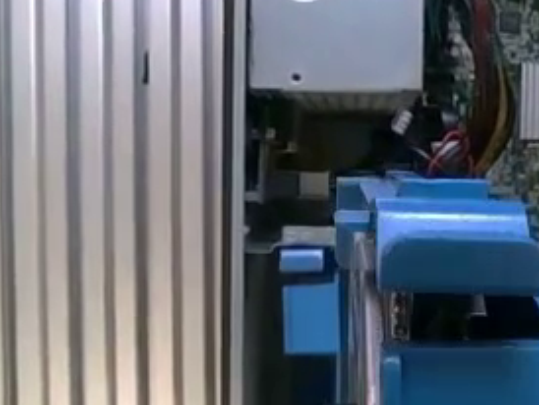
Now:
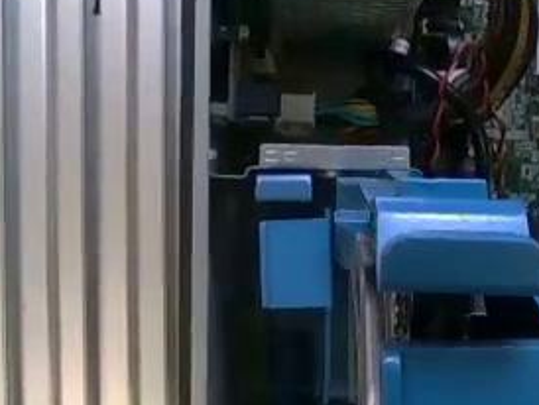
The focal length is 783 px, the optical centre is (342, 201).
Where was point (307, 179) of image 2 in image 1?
[320, 254]
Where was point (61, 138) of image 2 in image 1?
[117, 191]
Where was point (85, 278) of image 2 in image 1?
[137, 310]
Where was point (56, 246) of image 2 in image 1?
[112, 283]
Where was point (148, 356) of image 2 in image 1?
[190, 377]
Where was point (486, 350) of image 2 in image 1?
on the gripper
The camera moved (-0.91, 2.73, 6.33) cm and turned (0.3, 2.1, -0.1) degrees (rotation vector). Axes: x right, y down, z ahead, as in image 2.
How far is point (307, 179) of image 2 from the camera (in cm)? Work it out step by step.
Same point in image 1: (320, 254)
Lens distortion: small
Corrected for the turn = (320, 254) rotated by (-0.3, -2.1, 0.1) degrees = (291, 258)
Parallax in y = 258 - 179 = 79 px
Pixels from centre = 258 - 201 = 57 px
Depth = (focal length * move down - pixels from centre * move ahead) / parallax = (783 * 2.73 - 57 * 6.33) / 79 = (2137.59 - 360.81) / 79 = 1776.78 / 79 = 22.5 cm
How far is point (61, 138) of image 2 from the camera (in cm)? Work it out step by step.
Same point in image 1: (117, 191)
Lens distortion: small
Corrected for the turn = (117, 191) rotated by (-0.3, -2.1, 0.1) degrees = (86, 195)
Parallax in y = 195 - 138 = 57 px
Pixels from centre = 195 - 201 = -6 px
Depth = (focal length * move down - pixels from centre * move ahead) / parallax = (783 * 2.73 - (-6) * 6.33) / 57 = (2137.59 - (-37.98)) / 57 = 2175.57 / 57 = 38.2 cm
